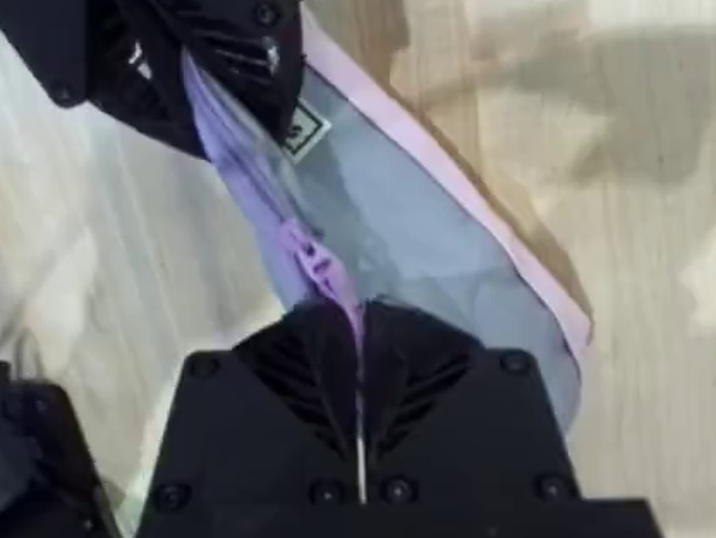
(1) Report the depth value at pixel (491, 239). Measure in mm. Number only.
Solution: 245
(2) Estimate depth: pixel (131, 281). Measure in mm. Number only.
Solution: 361
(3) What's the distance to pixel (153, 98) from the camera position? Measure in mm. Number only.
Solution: 210
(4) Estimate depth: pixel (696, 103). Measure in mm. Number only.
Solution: 234
